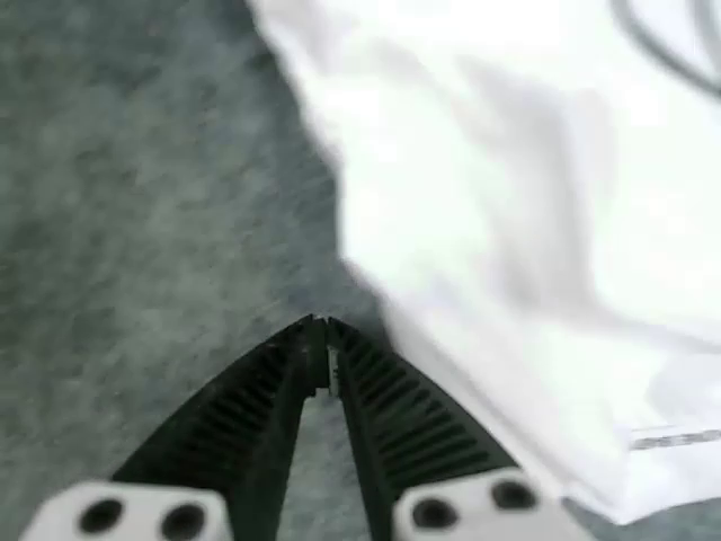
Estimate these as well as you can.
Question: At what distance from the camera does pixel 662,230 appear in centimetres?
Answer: 15.4

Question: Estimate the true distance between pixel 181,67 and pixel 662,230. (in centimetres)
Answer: 14.3

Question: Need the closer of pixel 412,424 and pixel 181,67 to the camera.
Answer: pixel 412,424

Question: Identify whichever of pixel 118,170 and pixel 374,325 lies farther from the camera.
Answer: pixel 374,325

